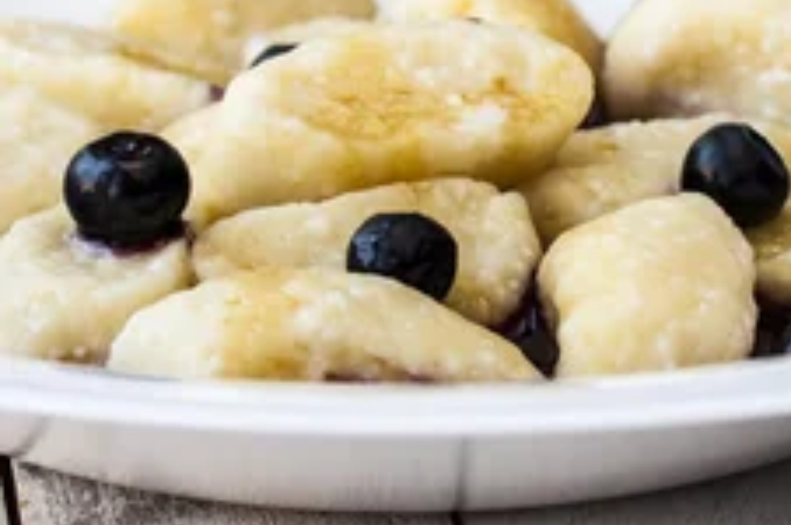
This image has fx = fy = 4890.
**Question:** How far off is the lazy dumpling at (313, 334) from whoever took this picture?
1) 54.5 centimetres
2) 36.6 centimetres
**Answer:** 1

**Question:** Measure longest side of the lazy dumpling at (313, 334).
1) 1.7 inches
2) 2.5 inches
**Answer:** 1

